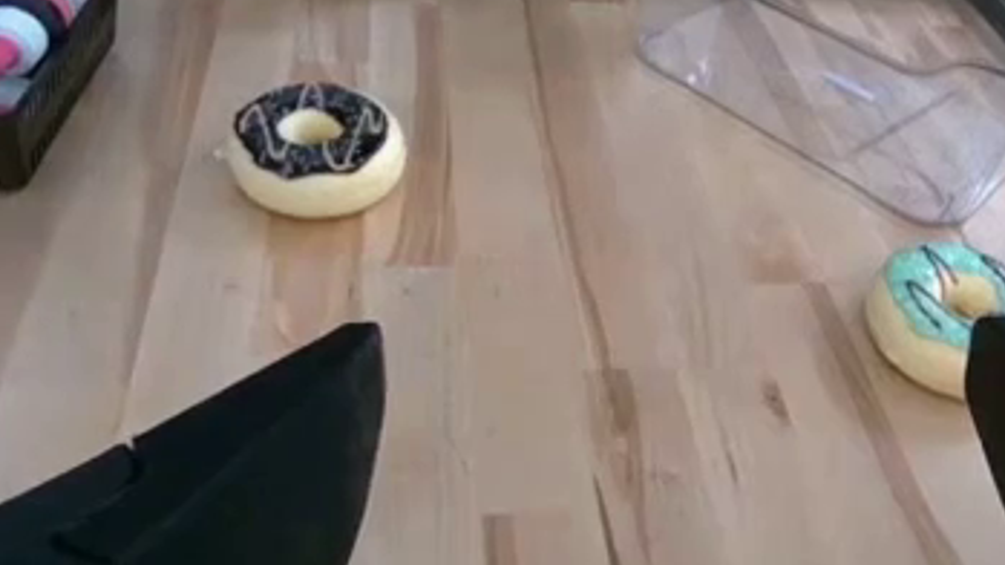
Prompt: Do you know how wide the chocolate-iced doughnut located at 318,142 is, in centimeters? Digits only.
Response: 8.0

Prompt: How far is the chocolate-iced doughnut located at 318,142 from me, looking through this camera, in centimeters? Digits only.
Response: 44.7

